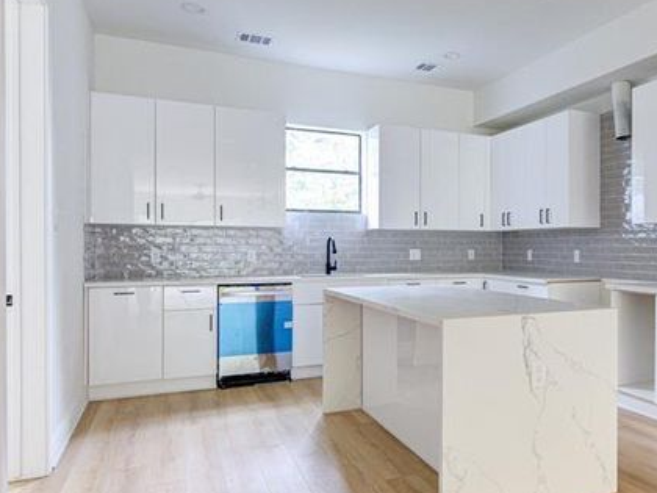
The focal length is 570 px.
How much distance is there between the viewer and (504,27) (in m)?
4.20

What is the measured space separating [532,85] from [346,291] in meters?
2.84

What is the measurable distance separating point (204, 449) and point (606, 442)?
2.20m

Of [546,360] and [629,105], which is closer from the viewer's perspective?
[546,360]

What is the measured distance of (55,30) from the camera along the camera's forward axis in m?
3.46

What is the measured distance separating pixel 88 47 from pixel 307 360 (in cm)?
295

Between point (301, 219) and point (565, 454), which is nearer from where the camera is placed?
point (565, 454)

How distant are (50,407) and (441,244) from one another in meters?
3.92

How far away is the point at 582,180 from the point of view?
4.71m

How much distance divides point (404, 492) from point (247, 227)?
10.8 feet

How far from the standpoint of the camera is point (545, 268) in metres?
5.60

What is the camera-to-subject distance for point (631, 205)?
13.9 feet

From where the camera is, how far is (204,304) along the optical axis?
4891mm

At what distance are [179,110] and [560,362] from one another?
3.80 metres

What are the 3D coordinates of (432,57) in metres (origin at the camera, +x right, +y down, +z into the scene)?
(0.96, -1.69, 5.03)

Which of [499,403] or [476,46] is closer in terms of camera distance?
[499,403]

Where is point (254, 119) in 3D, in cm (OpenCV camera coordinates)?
(-56, -109, 521)

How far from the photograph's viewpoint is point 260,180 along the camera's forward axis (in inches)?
206

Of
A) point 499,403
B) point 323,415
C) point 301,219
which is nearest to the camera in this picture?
point 499,403

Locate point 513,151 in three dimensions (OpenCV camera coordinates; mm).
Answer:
(1874, -961, 5464)

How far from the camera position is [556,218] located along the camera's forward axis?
4829mm

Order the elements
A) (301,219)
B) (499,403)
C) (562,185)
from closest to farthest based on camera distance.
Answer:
(499,403) → (562,185) → (301,219)

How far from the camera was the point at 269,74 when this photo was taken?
5.54 meters
